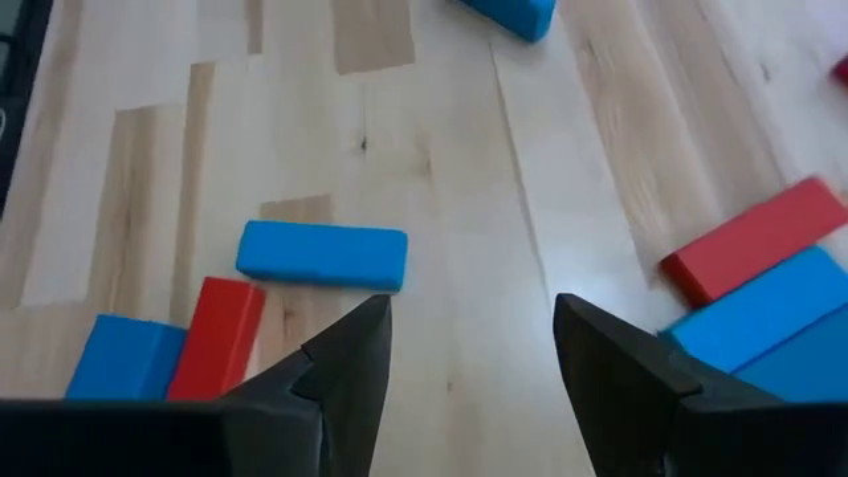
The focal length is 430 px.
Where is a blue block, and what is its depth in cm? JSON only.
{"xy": [130, 355], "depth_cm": 16.8}
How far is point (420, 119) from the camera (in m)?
0.230
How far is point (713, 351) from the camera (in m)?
0.166
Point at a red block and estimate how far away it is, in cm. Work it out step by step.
Location: (785, 224)
Edges: (740, 215), (770, 267)
Size in pixels = √((770 - 740)² + (267 - 215)²) = 60 px
Real size ≈ 2.4 cm
Distance from the camera = focal length × real size / size in pixels = 430 × 2.4 / 60 = 17.2 cm
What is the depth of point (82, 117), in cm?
24.6
